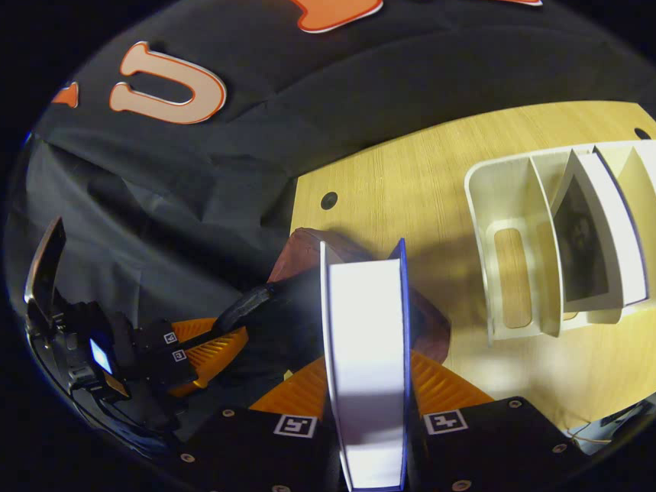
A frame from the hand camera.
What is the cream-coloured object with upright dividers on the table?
A divided book or file holder
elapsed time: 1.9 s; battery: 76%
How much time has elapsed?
The elapsed time is 1.9 s.
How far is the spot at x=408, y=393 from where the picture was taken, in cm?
8.4
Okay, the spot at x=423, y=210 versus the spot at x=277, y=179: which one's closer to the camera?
spot at x=423, y=210
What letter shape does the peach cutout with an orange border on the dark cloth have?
A U shape
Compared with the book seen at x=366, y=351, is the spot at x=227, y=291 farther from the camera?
Yes.
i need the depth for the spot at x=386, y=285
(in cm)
10.5
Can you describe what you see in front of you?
A book is held upright in my orange-fingered gripper, with its pale page edges facing the camera. Beyond it is a light wooden table with a cream divided holder on the right, and dark cloth with orange-edged cutouts hangs behind. Another gripper with orange fingers is visible on the left.
